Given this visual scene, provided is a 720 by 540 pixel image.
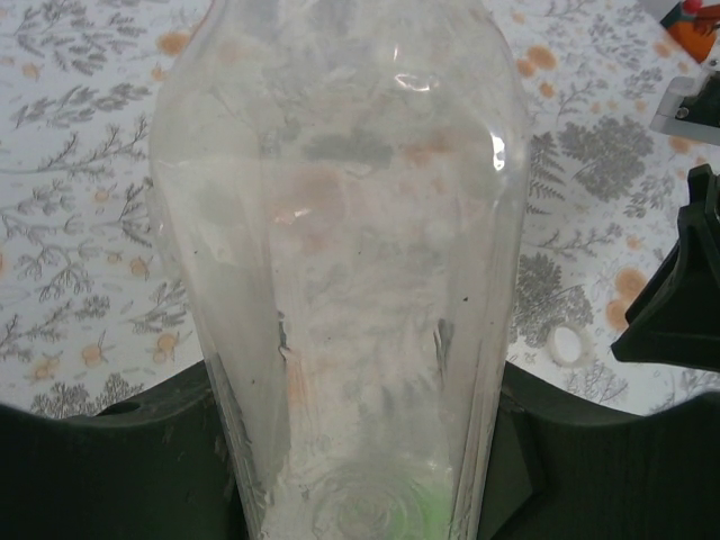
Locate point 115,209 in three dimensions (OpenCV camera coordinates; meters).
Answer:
(-0.187, -0.048, 0.340)

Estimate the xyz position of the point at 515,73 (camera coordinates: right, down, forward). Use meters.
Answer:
(0.191, -0.235, 0.522)

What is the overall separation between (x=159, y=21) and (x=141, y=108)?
10.7 centimetres

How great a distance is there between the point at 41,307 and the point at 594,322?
456 mm

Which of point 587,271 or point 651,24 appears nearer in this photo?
point 587,271

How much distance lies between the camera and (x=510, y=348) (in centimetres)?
37.9

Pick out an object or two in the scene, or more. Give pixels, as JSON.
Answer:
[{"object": "clear bottle", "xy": [339, 281]}]

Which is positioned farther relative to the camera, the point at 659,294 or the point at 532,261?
the point at 532,261

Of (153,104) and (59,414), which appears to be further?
(153,104)

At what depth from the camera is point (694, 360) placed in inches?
10.51

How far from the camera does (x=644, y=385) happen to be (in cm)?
39.8

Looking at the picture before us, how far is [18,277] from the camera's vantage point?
12.03 inches

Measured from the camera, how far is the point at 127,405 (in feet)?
0.249

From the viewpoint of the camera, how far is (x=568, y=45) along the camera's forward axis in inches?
22.40

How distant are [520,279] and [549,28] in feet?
1.244

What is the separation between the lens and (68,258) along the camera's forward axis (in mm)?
318

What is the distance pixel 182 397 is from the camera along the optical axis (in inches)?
3.22

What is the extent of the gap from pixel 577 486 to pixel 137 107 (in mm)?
426
